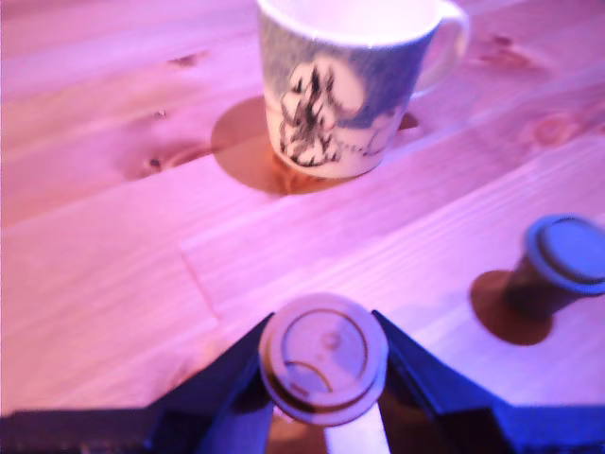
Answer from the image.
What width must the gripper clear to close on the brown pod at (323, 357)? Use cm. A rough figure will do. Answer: 3 cm
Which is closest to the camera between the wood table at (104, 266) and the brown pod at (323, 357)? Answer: the brown pod
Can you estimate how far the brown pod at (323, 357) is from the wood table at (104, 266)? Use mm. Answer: 134 mm
